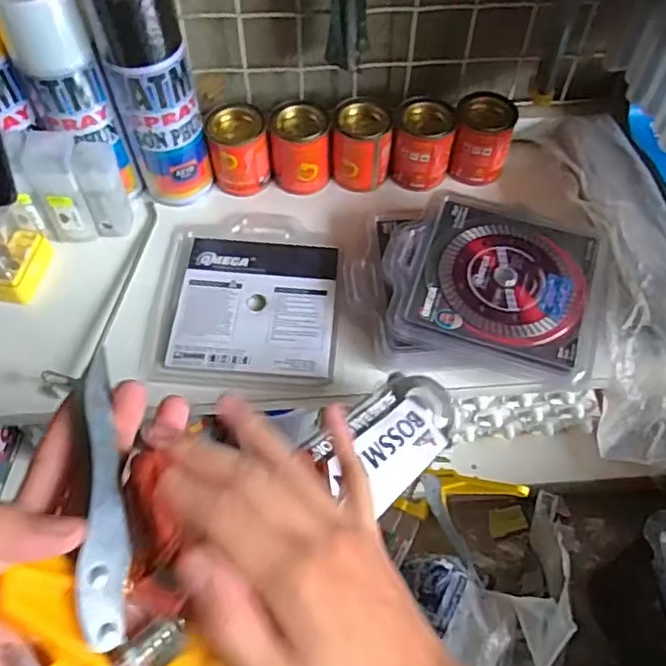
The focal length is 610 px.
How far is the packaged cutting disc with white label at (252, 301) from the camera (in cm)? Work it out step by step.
Endpoints: (148, 314), (336, 314)
Actual size ≈ 16.2 cm
Size in pixels = 336 - 148 = 188 px
Distance from the camera = focal length · actual size / size in pixels = 610 · 16.2 / 188 = 52.6 cm
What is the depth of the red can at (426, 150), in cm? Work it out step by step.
Endpoints: (428, 97), (416, 191)
Actual size ≈ 8.9 cm
Size in pixels = √((428 - 416)² + (191 - 97)²) = 95 px
Distance from the camera = focal length · actual size / size in pixels = 610 · 8.9 / 95 = 57.1 cm
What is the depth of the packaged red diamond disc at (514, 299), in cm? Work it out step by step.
Endpoints: (413, 272), (598, 320)
Actual size ≈ 15.7 cm
Size in pixels = √((598 - 413)² + (320 - 272)²) = 191 px
Distance from the camera = focal length · actual size / size in pixels = 610 · 15.7 / 191 = 50.1 cm
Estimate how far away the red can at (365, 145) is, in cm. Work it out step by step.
Endpoints: (363, 98), (360, 192)
Actual size ≈ 8.8 cm
Size in pixels = √((363 - 360)² + (192 - 98)²) = 94 px
Distance from the camera = focal length · actual size / size in pixels = 610 · 8.8 / 94 = 57.1 cm
